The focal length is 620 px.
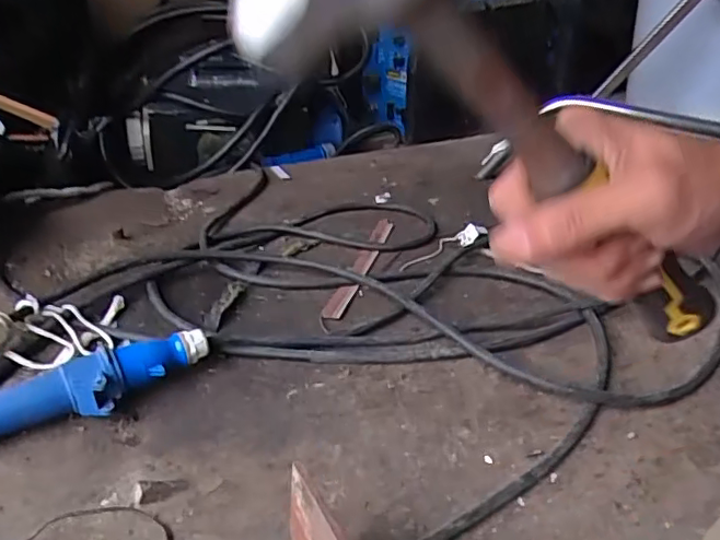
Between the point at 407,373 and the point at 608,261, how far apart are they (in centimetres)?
41.9

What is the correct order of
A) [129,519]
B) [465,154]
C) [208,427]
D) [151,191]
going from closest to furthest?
[129,519] < [208,427] < [151,191] < [465,154]

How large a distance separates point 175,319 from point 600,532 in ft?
1.606

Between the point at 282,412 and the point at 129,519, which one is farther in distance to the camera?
the point at 282,412

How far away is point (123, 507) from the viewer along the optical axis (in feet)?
1.700

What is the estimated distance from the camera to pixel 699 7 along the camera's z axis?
1.173 m

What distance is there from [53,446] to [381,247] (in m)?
0.511

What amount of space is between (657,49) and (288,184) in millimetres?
770

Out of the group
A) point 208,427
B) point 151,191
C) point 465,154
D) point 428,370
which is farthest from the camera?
point 465,154

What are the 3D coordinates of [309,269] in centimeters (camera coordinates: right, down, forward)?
(-7.0, -0.1, 85.3)

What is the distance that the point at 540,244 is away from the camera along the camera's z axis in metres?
0.261

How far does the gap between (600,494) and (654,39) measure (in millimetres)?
1011

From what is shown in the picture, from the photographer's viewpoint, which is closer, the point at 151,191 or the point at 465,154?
the point at 151,191

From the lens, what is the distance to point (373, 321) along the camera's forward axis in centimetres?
74.0

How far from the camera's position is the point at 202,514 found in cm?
51.2

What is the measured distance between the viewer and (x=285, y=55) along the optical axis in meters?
0.200

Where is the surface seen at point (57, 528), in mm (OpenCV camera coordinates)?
(-240, 205, 493)

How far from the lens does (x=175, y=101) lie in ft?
4.033

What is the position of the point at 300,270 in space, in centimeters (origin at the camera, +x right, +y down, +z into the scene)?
(-8.2, 0.1, 85.0)

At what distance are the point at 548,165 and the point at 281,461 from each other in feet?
1.331

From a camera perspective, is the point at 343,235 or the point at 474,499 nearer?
the point at 474,499

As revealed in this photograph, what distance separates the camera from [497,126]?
0.250 metres

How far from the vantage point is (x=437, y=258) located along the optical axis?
886mm
